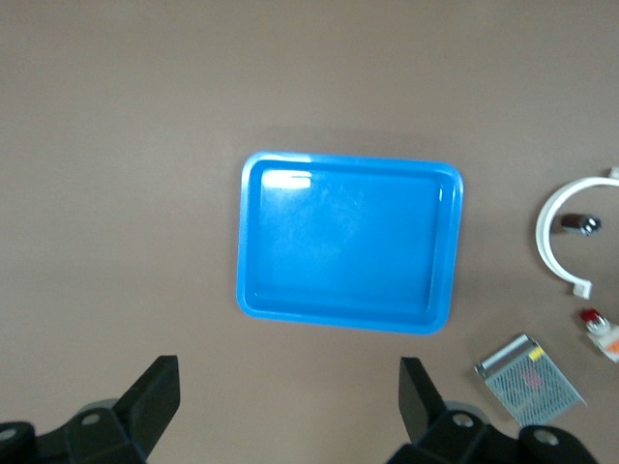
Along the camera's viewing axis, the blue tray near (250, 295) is 24.1 inches out.
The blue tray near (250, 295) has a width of 13.2 inches.
